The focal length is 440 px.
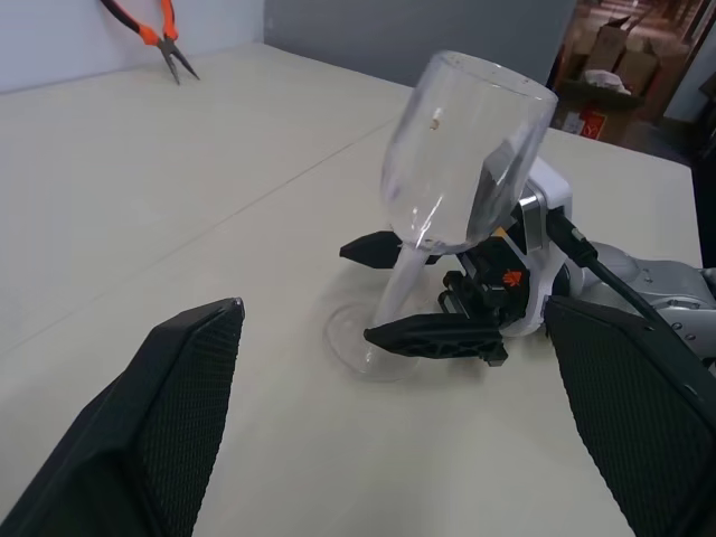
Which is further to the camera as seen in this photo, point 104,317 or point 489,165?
point 104,317

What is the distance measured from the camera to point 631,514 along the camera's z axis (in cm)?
7.1

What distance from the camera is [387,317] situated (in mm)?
267

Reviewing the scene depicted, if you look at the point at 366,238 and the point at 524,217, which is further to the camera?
the point at 366,238

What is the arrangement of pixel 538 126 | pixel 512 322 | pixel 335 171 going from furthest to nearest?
1. pixel 335 171
2. pixel 512 322
3. pixel 538 126

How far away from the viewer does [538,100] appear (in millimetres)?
178

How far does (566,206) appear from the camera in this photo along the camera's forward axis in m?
0.225

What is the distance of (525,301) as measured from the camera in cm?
25.9

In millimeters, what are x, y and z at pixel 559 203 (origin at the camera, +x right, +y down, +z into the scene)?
(99, -34, 221)

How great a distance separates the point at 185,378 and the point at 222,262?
0.906ft

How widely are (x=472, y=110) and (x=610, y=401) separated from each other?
0.137m

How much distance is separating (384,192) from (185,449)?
6.35 inches

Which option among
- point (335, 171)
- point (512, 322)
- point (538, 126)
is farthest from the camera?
point (335, 171)

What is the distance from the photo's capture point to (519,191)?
200 millimetres

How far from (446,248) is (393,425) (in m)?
0.108

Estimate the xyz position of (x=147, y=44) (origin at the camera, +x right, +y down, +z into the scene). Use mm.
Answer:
(-305, -324, 624)

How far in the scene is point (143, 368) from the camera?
6.8 cm

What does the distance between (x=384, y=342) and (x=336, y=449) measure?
0.061 metres

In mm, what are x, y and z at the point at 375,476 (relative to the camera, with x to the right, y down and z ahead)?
(7, 104, 224)

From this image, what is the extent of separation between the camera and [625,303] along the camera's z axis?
0.826 feet

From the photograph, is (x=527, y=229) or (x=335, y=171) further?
(x=335, y=171)

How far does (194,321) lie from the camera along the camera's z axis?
0.267 ft

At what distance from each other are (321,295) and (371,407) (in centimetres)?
9.6
